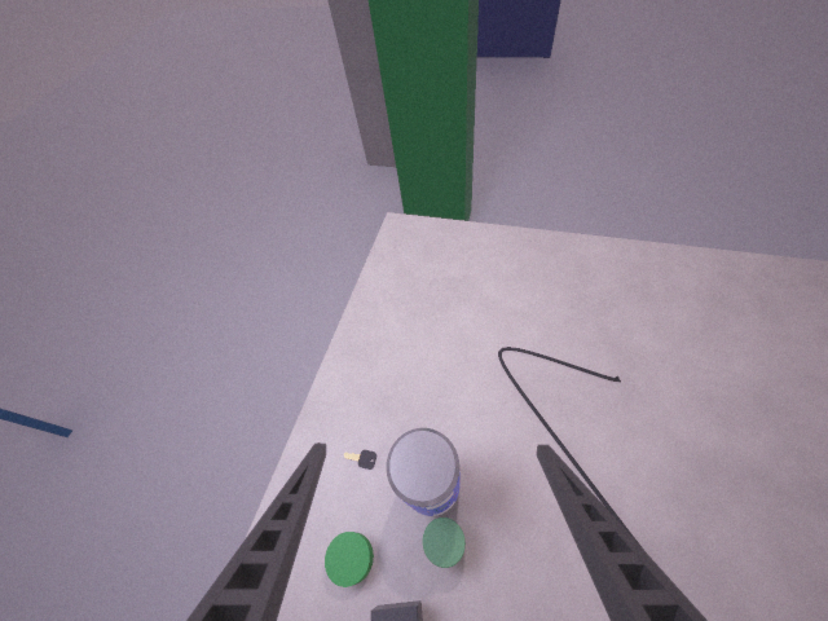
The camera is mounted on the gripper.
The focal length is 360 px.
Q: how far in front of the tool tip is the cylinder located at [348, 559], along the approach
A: About 16 cm, forward only.
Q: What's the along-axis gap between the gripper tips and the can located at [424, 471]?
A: Something like 14 cm.
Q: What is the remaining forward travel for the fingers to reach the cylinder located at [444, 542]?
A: It's 15 cm.
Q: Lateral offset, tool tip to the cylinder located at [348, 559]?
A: 7 cm to the left, approximately.
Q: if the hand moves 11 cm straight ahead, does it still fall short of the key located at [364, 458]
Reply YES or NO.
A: YES
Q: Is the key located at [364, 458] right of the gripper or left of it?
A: Left, I think.
